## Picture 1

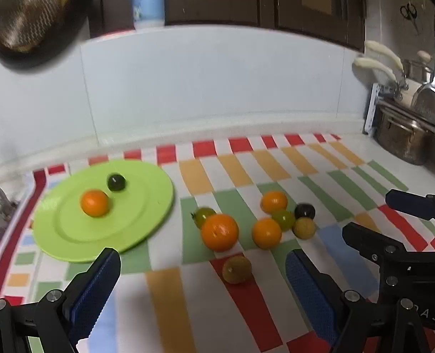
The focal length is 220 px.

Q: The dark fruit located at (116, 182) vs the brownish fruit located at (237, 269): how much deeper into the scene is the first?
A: 11.6 cm.
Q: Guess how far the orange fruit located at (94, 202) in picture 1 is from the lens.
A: 25.0 cm.
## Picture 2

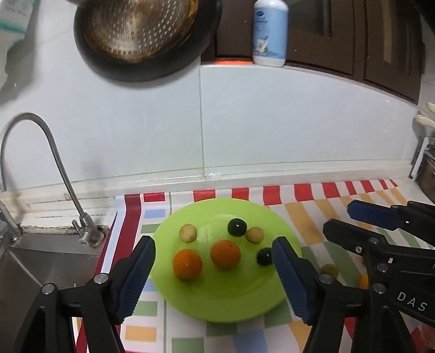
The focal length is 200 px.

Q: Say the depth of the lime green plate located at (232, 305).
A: 20.1 cm.
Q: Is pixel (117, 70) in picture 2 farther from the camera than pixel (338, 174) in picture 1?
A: No.
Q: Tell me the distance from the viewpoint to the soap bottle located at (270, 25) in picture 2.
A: 25.2 cm.
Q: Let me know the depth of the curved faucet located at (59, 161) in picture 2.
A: 22.3 cm.
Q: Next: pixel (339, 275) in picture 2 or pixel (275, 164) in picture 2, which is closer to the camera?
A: Pixel (339, 275) in picture 2.
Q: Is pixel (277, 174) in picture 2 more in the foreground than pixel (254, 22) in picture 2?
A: No.
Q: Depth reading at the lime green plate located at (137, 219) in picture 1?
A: 25.8 cm.
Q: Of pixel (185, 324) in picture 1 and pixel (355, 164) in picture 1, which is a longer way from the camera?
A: Pixel (355, 164) in picture 1.
